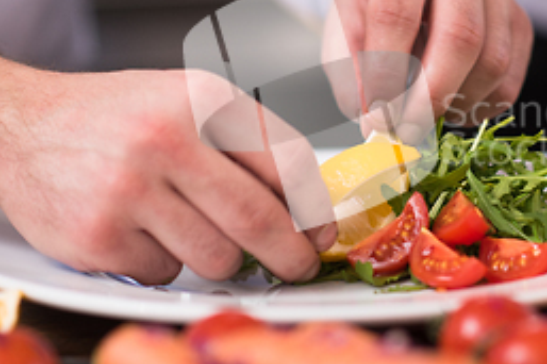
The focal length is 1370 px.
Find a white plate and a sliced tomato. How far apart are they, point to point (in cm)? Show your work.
White plate: at (254, 296), depth: about 59.0 cm
Sliced tomato: at (392, 239), depth: about 63.2 cm
Gap in the image plane: about 6.2 cm
Depth gap = 63.2 - 59.0 = 4.2 cm
Straight-line distance = sqrt(gap in the image plane^2 + depth gap^2) = sqrt(6.2^2 + 4.2^2) = 7.5 cm
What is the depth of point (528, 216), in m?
0.671
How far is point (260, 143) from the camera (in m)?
0.559
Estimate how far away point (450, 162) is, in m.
0.703
